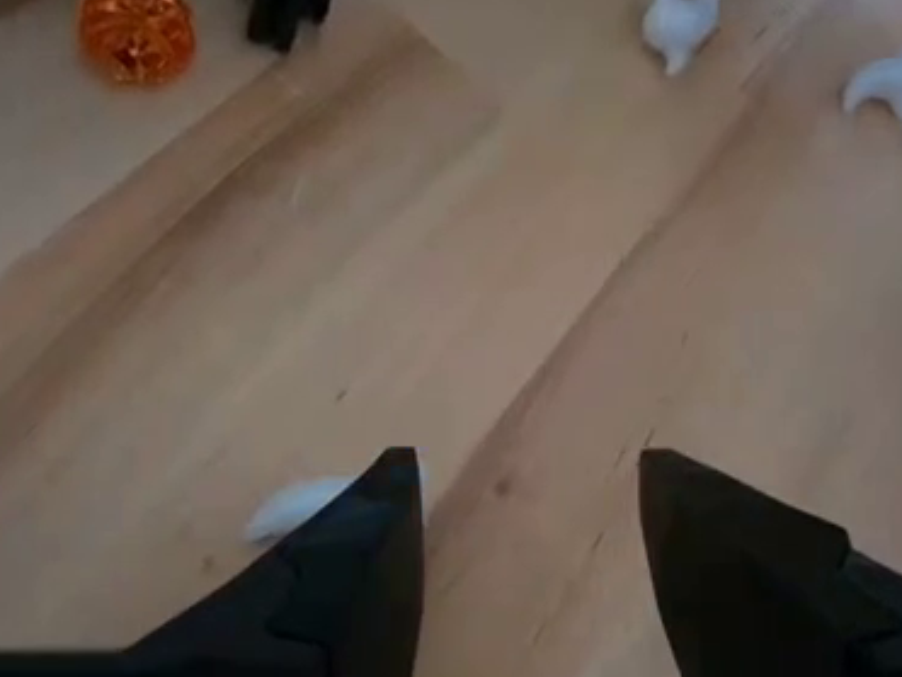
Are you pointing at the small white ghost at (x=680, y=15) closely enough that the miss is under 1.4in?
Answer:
No.
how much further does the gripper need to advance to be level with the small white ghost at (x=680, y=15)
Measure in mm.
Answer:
I'd say 142mm.
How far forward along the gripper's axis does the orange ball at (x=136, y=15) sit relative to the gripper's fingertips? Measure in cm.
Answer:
I'd say 8.2cm.
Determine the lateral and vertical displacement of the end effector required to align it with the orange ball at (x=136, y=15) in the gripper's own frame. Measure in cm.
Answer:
It's 8.2cm left and 6.5cm up in the gripper's frame.
